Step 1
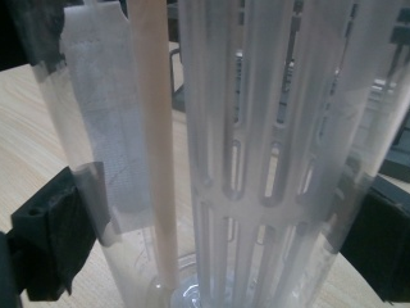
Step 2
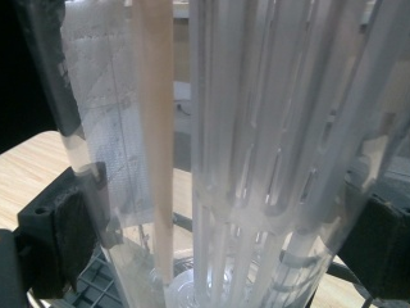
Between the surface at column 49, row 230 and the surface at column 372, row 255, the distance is 0.080 metres.
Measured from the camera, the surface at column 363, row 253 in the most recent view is 0.077 metres away.
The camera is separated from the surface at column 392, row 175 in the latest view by 1.402 metres.
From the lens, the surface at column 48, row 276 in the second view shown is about 0.064 metres away.
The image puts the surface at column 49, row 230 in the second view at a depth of 0.061 metres.
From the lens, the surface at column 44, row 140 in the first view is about 0.253 metres away.
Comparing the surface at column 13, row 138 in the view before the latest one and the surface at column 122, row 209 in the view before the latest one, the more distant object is the surface at column 13, row 138 in the view before the latest one.
